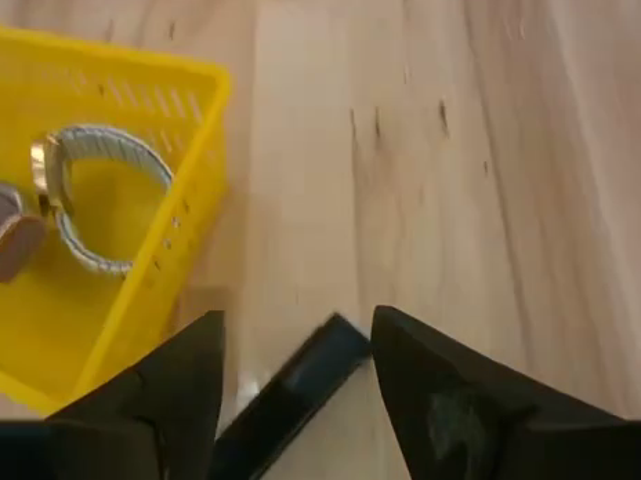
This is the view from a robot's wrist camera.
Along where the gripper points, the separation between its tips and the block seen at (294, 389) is 26 mm.
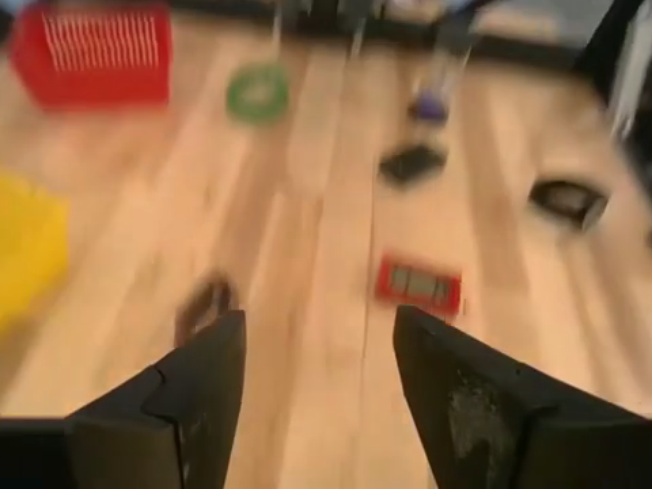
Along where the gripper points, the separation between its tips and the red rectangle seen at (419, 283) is 213 mm.
